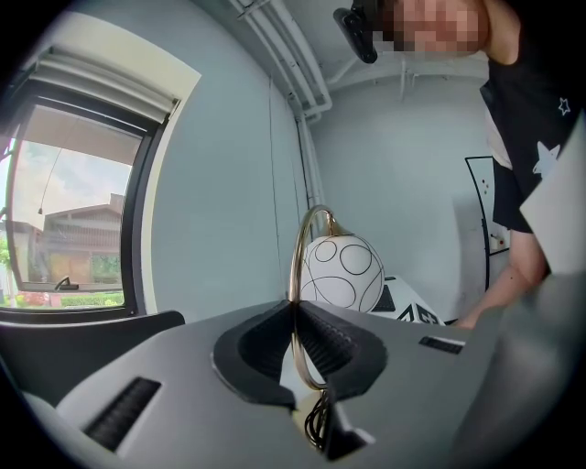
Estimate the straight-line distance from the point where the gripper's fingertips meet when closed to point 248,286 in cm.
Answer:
38.5

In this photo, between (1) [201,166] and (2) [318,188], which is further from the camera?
(2) [318,188]

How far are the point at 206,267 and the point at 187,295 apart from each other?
3.35 inches

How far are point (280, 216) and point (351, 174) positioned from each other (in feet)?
3.517

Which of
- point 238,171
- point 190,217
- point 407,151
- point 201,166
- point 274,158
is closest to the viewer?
point 190,217

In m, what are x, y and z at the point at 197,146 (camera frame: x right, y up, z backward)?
(-0.277, 0.257, -0.312)

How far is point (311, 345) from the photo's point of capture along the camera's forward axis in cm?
8.5

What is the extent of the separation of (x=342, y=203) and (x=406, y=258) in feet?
2.738

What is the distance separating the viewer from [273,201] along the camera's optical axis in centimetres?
67.0

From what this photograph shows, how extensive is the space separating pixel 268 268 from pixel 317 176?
3.449 ft

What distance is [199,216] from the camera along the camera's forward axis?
0.315m

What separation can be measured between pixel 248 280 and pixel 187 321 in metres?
0.231

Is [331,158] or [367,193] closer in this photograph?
[367,193]

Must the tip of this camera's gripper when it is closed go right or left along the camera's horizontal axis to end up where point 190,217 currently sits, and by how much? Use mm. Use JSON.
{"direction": "left", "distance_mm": 259}

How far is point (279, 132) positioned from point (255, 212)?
2.395ft

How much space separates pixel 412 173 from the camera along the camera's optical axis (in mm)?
1093

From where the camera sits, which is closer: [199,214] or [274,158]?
[199,214]

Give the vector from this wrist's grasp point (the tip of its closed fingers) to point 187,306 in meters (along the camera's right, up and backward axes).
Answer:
(-0.246, -0.109, -0.135)

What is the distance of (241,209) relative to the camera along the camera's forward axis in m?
0.465

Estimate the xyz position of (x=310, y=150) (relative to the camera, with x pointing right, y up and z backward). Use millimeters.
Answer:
(183, 860, -1281)

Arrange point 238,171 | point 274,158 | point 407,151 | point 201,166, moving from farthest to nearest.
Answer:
point 407,151, point 274,158, point 238,171, point 201,166

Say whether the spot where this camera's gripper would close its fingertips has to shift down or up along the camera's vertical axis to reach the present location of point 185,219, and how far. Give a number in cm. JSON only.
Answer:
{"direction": "up", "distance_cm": 8.9}

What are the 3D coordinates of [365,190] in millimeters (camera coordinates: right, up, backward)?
(742, 454, -1276)

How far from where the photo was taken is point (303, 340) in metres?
0.095

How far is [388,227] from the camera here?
1181mm

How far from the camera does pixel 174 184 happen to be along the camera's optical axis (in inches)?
10.09

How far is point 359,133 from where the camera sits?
130.8 cm
